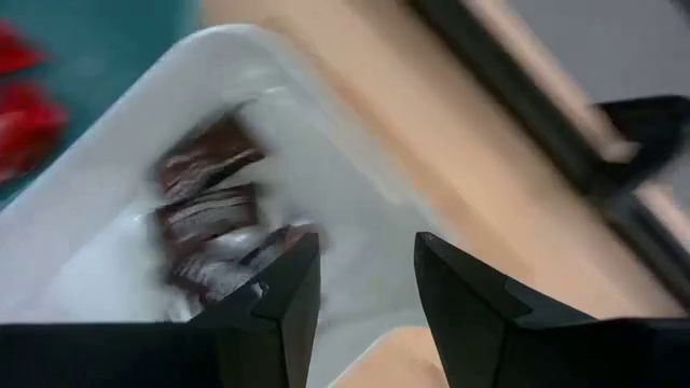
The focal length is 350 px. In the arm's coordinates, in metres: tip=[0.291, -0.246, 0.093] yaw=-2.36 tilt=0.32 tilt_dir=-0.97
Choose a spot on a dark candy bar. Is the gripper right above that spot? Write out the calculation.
Dark candy bar: pixel (211, 155)
Spot straight below the gripper: (353, 217)
Gap right in the picture ≈ -0.072 m
Gap up in the picture ≈ 0.034 m
Picture right, in the arm's axes = (cos(yaw), sin(yaw)) = (cos(-2.36), sin(-2.36)) = (-0.710, -0.704)
Picture up, in the arm's axes = (-sin(yaw), cos(yaw)) = (0.704, -0.710)
Move = gap right * picture right + gap up * picture up = -0.072 * (-0.710, -0.704) + 0.034 * (0.704, -0.710) = (0.075, 0.027) m
Target = tip + move = (0.291, -0.246) + (0.075, 0.027) = (0.366, -0.219) m
Length of the move = sqrt(0.075^2 + 0.027^2) = 0.080 m
Lined up (within 0.02 m)? 0.080 >= 0.02, so no
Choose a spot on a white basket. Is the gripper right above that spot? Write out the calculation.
White basket: pixel (78, 251)
Spot straight below the gripper: (353, 217)
Gap right in the picture ≈ -0.147 m
Gap up in the picture ≈ -0.016 m
Picture right, in the arm's axes = (cos(yaw), sin(yaw)) = (cos(-2.36), sin(-2.36)) = (-0.710, -0.704)
Picture up, in the arm's axes = (-sin(yaw), cos(yaw)) = (0.704, -0.710)
Move = gap right * picture right + gap up * picture up = -0.147 * (-0.710, -0.704) + (-0.016) * (0.704, -0.710) = (0.093, 0.115) m
Target = tip + move = (0.291, -0.246) + (0.093, 0.115) = (0.384, -0.131) m
Length of the move = sqrt(0.093^2 + 0.115^2) = 0.148 m
Lined up (within 0.02 m)? 0.148 >= 0.02, so no
